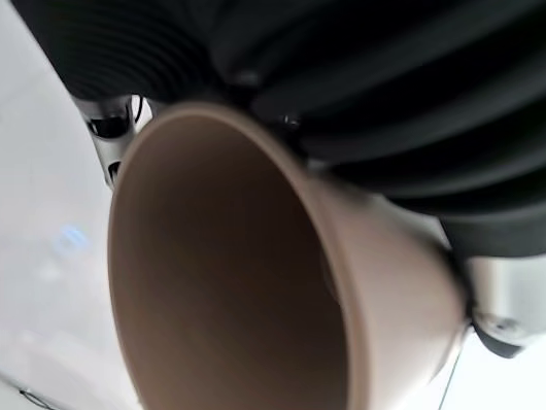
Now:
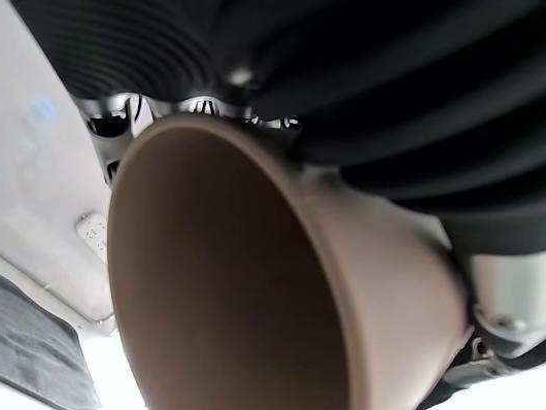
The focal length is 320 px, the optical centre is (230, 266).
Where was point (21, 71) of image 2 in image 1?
[91, 247]
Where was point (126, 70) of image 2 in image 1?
on the gripper
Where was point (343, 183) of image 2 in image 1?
on the gripper
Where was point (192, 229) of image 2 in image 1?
moved
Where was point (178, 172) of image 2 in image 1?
on the gripper
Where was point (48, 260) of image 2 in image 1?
out of view
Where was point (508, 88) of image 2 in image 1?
on the gripper
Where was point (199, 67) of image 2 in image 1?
on the gripper
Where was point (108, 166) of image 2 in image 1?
on the gripper
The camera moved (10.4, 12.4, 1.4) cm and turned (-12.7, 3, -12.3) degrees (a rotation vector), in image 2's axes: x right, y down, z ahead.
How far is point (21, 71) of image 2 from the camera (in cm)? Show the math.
In image 1: (91, 247)
Lens distortion: small
With the camera's turn undone = (91, 247) rotated by (12.7, -3, 12.3) degrees = (79, 139)
Shift in y = 139 − 71 = 68 px
Pixels from centre = 139 − 266 = -127 px
Depth = (focal length × move down − pixels from centre × move ahead) ÷ shift = (320 × 12.4 − (-127) × 1.4) ÷ 68 = (3968 − (-177.8)) ÷ 68 = 4145.8 ÷ 68 = 61.0 cm
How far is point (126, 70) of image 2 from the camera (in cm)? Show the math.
In image 1: it moves with the camera, so can't triangulate
Depth ≈ 7.3 cm
